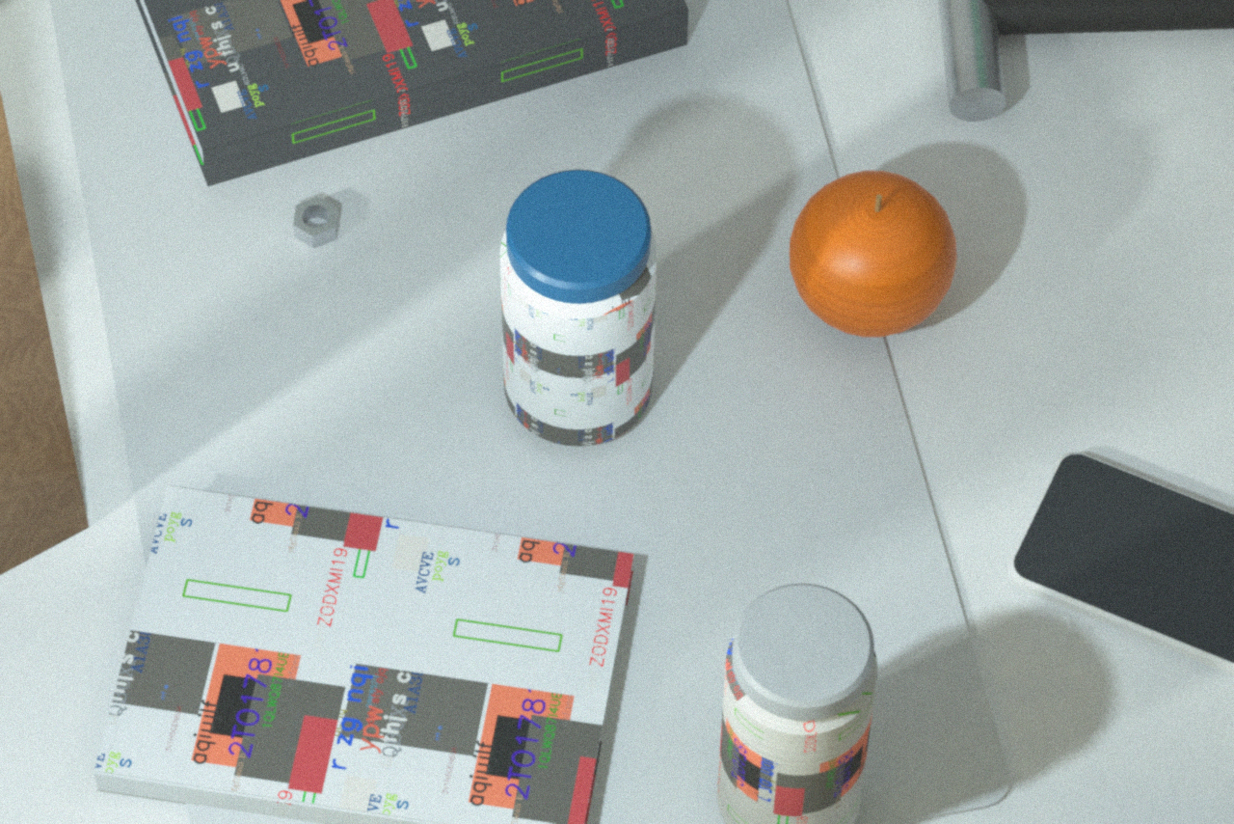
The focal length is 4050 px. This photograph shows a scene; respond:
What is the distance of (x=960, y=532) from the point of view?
69.77 inches

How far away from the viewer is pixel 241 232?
184.9 centimetres

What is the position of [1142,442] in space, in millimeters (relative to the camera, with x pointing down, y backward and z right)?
(13, -1797, 233)

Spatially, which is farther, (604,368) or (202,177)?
(202,177)

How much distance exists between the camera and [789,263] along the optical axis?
184.3 centimetres

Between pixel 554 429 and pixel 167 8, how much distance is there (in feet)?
0.943

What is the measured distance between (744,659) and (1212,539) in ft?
0.923

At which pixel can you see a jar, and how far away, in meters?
(796,709), 1.571 meters

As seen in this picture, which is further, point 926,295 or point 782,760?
point 926,295

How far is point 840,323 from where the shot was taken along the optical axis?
1.791m

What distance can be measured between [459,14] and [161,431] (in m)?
0.248

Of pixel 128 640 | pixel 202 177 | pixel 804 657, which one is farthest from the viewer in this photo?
pixel 202 177

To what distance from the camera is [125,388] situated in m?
1.804

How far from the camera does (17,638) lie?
1.740 metres

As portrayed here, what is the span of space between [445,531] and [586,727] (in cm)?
11.3

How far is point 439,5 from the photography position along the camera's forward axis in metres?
1.884

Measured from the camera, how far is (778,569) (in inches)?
69.23

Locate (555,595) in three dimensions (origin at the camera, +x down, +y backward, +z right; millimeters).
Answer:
(79, -1732, -26)
